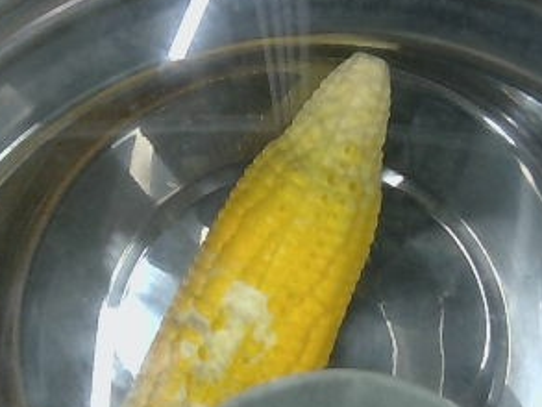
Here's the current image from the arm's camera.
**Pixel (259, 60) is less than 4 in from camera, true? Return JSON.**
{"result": false}

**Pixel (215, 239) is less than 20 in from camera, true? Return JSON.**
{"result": true}

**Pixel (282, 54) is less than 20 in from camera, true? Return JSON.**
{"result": true}

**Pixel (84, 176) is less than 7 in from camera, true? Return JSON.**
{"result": false}

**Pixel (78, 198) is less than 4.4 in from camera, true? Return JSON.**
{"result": false}

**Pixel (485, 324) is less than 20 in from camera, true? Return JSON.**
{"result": true}

